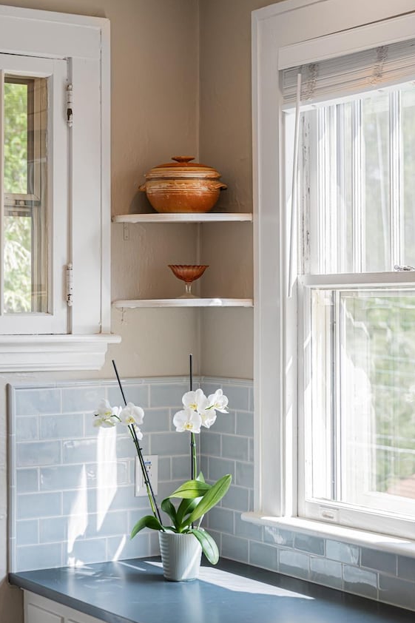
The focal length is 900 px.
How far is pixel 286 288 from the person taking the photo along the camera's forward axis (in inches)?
112

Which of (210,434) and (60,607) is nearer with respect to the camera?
(60,607)

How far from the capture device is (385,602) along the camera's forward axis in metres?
2.50

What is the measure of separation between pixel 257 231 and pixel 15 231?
30.5 inches

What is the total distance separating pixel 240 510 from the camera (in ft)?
9.85

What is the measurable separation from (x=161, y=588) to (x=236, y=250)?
1122 mm

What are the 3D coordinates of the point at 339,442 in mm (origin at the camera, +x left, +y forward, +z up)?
(-398, 2725, -394)

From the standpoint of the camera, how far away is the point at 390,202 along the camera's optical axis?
8.35 ft

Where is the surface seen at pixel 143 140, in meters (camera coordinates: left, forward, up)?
(0.22, 3.10, 0.59)

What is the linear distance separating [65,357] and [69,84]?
0.88m

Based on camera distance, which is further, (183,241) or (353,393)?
(183,241)

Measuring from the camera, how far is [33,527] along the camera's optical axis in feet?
9.39

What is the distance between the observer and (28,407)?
2.87 metres

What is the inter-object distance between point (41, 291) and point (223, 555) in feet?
3.57

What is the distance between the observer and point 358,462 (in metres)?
2.67

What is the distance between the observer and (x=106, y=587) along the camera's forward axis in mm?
2682

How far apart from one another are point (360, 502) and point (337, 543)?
14 cm

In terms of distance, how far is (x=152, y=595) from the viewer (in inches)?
102

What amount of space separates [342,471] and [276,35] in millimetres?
1367

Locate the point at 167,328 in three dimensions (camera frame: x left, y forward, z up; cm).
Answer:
(14, 316, -6)
